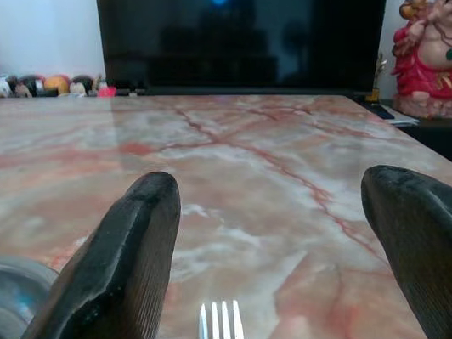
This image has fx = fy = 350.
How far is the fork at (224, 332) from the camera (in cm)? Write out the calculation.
Real size ≈ 2.5 cm
Endpoints: (199, 332), (243, 332)
Size in pixels = 243 - 199 = 44 px
Depth = focal length * real size / size in pixels = 350 * 2.5 / 44 = 19.9 cm
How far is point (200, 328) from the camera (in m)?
0.200
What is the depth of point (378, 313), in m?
0.210
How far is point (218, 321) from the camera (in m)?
0.205
